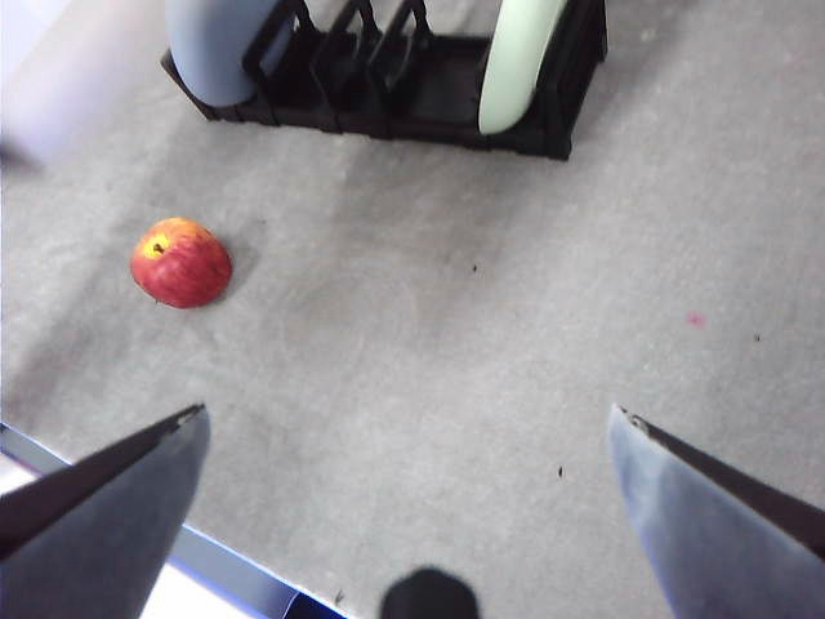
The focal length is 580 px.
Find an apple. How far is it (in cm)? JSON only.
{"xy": [182, 262], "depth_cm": 46.8}
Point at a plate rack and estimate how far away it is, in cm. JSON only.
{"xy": [401, 78], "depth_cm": 53.4}
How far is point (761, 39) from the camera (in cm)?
45.9
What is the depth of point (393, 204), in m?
0.502
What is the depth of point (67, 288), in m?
0.583
